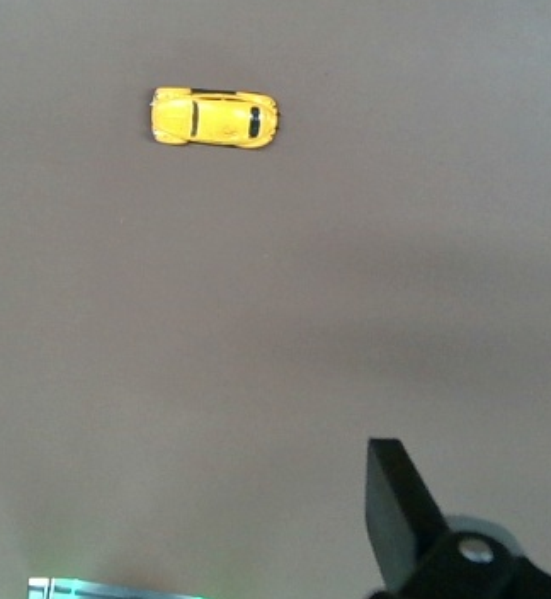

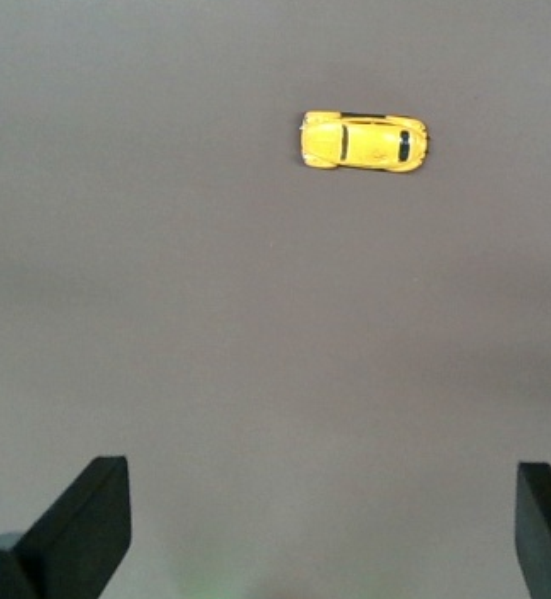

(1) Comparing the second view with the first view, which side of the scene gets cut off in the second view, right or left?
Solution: right
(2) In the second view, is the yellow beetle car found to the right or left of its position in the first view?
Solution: right
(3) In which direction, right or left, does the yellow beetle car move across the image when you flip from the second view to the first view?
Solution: left
